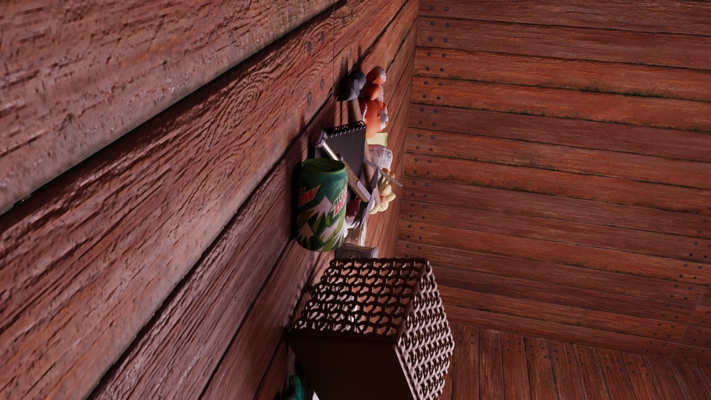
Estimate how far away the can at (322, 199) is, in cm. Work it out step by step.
Endpoints: (323, 158), (320, 252)
Real size ≈ 15.9 cm
Size in pixels = sqrt((323 - 320)^2 + (252 - 158)^2) = 94 px
Focal length ≈ 510 px
Distance = focal length * real size / size in pixels = 510 * 15.9 / 94 = 86.3 cm
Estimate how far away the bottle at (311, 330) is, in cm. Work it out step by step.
Endpoints: (311, 295), (317, 377)
Real size ≈ 17.6 cm
Size in pixels = sqrt((317 - 311)^2 + (377 - 295)^2) = 82 px
Distance = focal length * real size / size in pixels = 510 * 17.6 / 82 = 109.5 cm
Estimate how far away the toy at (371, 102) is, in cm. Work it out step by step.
Endpoints: (371, 70), (374, 135)
Real size ≈ 16.4 cm
Size in pixels = sqrt((374 - 371)^2 + (135 - 70)^2) = 65 px
Distance = focal length * real size / size in pixels = 510 * 16.4 / 65 = 128.7 cm
